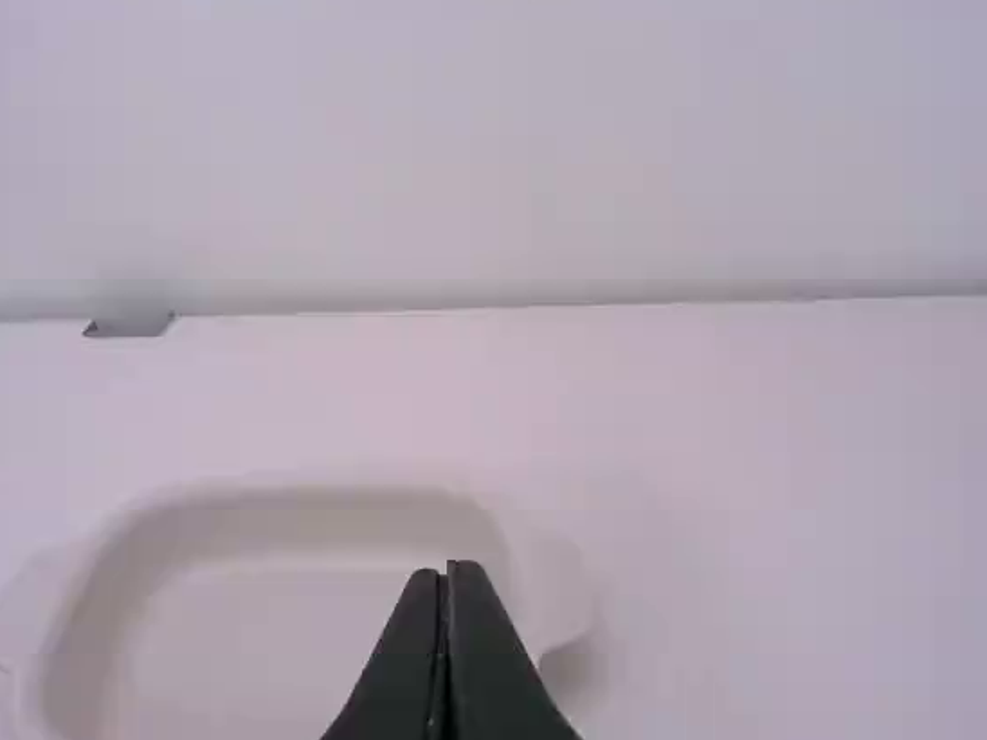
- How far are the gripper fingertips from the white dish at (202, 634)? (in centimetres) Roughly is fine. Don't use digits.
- Twenty-six centimetres
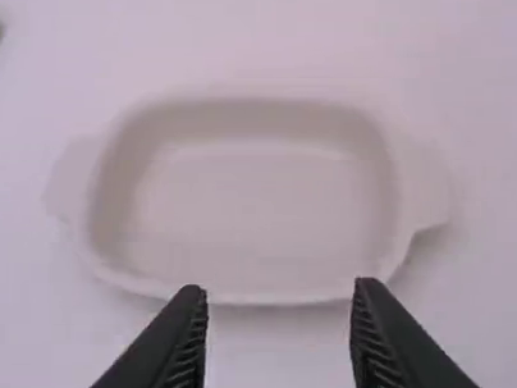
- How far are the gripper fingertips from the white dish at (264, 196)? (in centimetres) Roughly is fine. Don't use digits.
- Twenty-four centimetres
